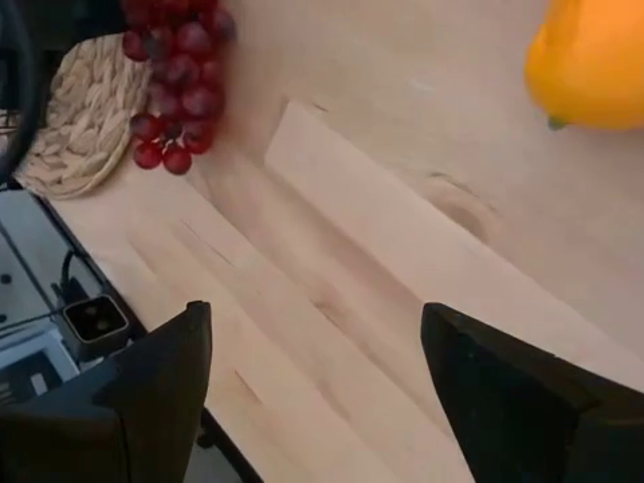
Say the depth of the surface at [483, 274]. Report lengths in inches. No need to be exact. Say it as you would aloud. eight inches
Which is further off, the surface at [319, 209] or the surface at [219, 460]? the surface at [219, 460]
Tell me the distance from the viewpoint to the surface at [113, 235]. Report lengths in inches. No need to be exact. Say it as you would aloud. fifteen inches
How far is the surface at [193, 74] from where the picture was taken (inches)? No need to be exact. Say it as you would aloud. ten inches
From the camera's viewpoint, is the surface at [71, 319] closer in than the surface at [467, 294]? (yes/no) no
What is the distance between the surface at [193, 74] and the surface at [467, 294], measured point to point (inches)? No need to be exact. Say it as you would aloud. eight inches
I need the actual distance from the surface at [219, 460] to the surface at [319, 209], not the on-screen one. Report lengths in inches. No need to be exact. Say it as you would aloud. nine inches
